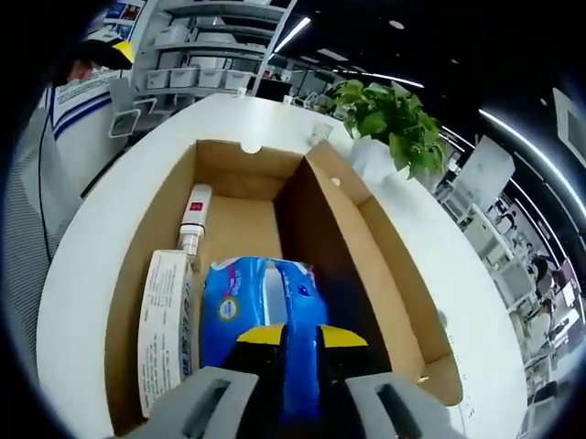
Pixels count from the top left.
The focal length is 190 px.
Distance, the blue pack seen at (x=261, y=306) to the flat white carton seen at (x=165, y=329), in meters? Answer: About 0.065 meters
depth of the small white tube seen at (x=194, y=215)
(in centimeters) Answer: About 19.0 centimeters
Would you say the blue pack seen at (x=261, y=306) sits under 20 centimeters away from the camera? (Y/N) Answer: Y
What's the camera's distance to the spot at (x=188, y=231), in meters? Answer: About 0.175 meters
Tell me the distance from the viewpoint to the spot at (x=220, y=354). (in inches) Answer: About 3.9 inches
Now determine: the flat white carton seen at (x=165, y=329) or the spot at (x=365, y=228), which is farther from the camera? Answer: The spot at (x=365, y=228)
